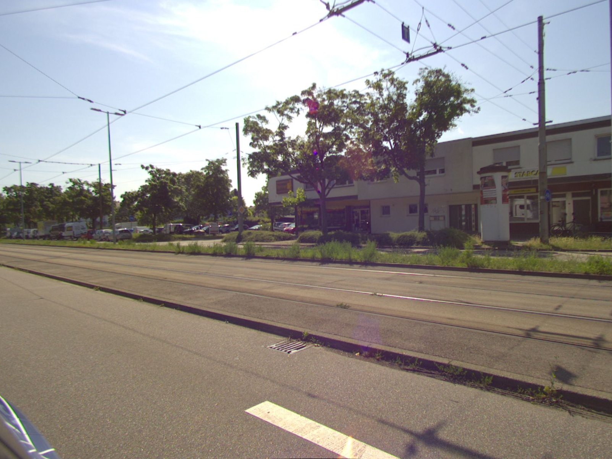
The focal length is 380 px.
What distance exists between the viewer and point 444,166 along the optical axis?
28.3 m

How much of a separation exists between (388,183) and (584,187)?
13.5m

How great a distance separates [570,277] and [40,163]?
87.2 ft

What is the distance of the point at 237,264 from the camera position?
15.1 meters

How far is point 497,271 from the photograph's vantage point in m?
9.83

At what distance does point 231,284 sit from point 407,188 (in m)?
23.3

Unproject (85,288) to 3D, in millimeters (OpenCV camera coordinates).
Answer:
(-6123, 1585, 10804)

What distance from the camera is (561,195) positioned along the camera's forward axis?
25.7m

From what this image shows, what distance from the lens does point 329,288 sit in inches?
348

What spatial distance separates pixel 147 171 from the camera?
48600 mm

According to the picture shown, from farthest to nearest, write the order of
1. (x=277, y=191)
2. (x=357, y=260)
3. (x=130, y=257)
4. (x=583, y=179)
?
(x=277, y=191) → (x=583, y=179) → (x=130, y=257) → (x=357, y=260)

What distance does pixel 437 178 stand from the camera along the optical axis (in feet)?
94.2

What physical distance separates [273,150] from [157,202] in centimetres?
2532

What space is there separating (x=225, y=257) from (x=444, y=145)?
19.0 meters

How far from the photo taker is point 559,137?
2327 cm

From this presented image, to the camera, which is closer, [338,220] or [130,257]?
[130,257]

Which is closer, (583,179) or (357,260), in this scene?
(357,260)

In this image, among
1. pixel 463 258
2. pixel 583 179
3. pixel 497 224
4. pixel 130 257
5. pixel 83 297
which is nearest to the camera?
pixel 83 297

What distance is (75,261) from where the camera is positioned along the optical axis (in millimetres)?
19964

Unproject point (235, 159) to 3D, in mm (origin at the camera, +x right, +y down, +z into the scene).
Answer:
(-6292, -6117, 34552)

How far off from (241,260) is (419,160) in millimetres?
11997

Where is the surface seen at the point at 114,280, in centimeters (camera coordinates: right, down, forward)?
(-575, 149, 1171)

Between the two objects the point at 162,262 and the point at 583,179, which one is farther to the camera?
the point at 583,179
